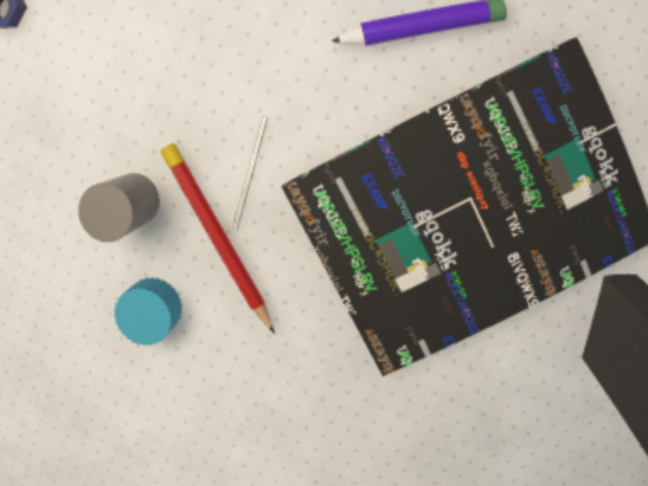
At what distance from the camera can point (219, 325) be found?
1.253 ft

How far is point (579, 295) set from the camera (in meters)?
0.36

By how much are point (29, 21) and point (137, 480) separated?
33.6cm

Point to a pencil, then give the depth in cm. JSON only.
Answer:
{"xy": [216, 232], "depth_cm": 35.8}

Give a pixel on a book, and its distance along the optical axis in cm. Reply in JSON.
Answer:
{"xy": [475, 207], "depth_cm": 34.2}

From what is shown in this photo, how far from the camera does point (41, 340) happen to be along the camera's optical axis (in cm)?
39.5

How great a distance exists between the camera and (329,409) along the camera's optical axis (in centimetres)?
39.1

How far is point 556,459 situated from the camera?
39.0 cm

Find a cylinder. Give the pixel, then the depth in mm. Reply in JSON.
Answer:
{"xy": [118, 207], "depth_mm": 320}

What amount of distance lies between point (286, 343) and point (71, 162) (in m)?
0.18

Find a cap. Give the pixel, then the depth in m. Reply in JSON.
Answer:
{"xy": [148, 311], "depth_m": 0.357}

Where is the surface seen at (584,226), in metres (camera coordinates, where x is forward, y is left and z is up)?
(0.340, -0.156, 0.010)

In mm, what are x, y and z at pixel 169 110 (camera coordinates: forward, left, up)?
(352, 93, 80)

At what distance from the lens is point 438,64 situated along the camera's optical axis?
1.101ft

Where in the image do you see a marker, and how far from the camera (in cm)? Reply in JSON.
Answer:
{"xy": [426, 22], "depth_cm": 31.8}

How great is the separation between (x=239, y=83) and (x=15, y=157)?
0.16 meters

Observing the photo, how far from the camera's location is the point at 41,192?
14.55 inches

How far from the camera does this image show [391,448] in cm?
39.5
